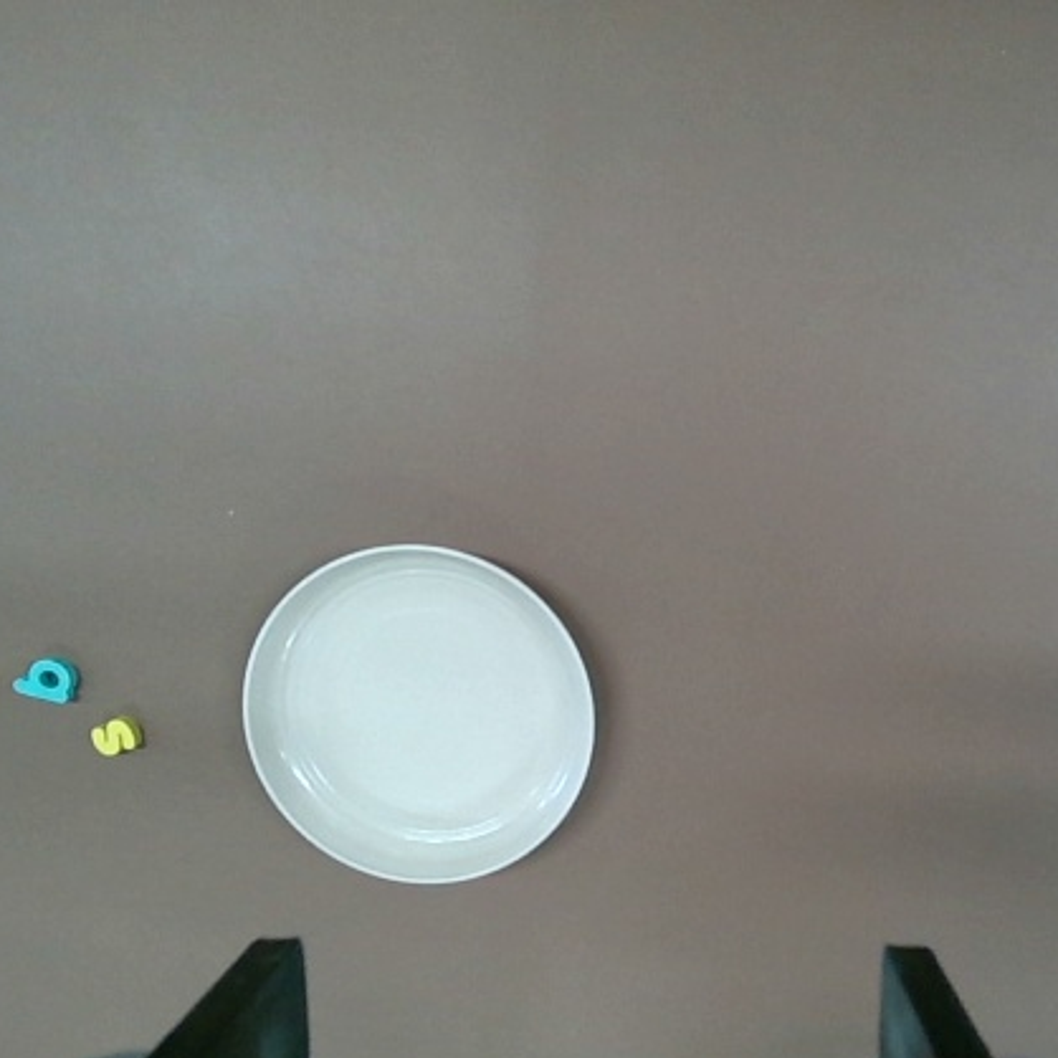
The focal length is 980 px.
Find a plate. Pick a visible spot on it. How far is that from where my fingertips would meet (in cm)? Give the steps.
Where the fingertips would meet: pixel (602, 968), depth ≈ 16.4 cm
Plate: pixel (416, 684), depth ≈ 56.9 cm
Forward = object depth - fingertip depth = 56.9 - 16.4 = 40.5 cm
Right of the fingertips ≈ -13.5 cm
Down from the fingertips ≈ -1.7 cm
Distance = sqrt(forward^2 + right^2 + down^2) = sqrt(40.5^2 + (-13.5)^2 + (-1.7)^2) = 42.7 cm
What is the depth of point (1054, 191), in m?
0.512
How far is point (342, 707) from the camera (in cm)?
57.3
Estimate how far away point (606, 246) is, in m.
0.521
